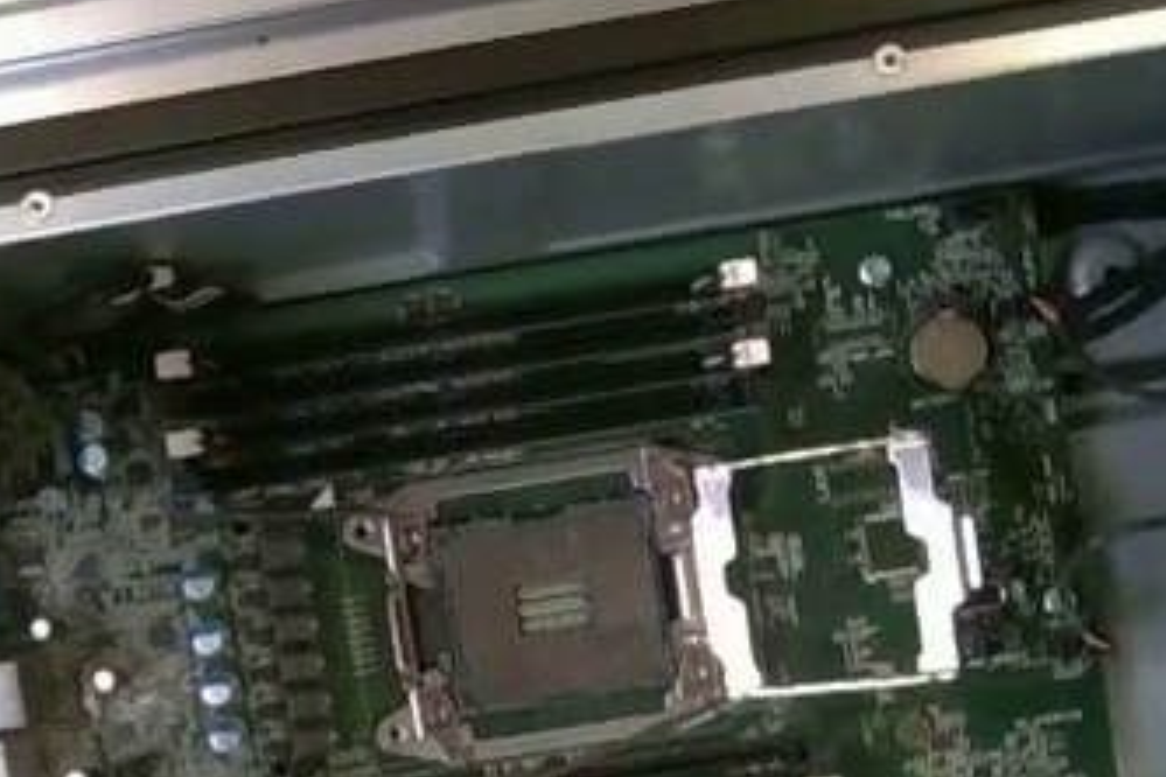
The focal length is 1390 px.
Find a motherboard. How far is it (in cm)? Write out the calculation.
Pixel: (684, 526)
Endpoints: (14, 762), (1095, 667)
Span in the image = sqrt((1095 - 14)^2 + (762 - 667)^2) = 1085 px
Real span: about 28.9 cm
Depth = focal length * real span / span in the image = 1390 * 28.9 / 1085 = 37.0 cm
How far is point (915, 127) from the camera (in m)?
0.264
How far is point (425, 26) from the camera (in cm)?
38.8
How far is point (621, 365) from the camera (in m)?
0.368
